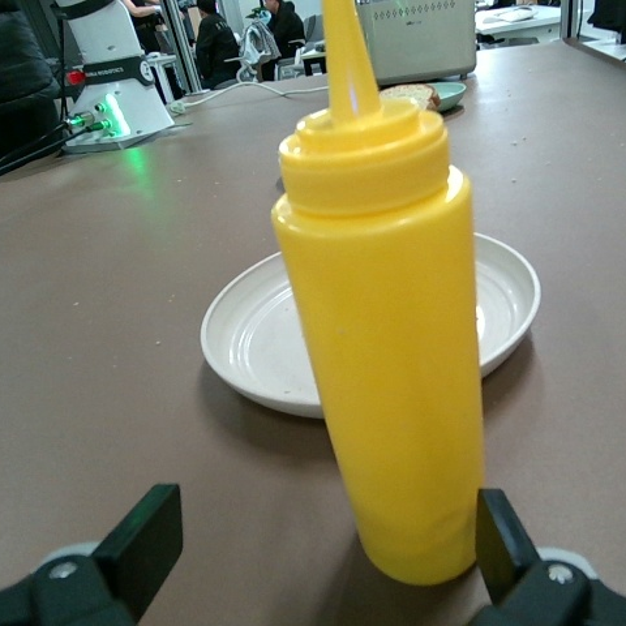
The sideways correction needed to align the end effector with the yellow squeeze bottle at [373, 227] is 1.2 cm to the right.
The gripper, to aim squarely at the cream-white plate at [252, 338], must move in the image up.
The arm's lateral step to align the jaws with the cream-white plate at [252, 338] is 5.7 cm to the left.
Looking down the gripper's axis, the fingertips are behind the cream-white plate at [252, 338] by 14.7 cm.
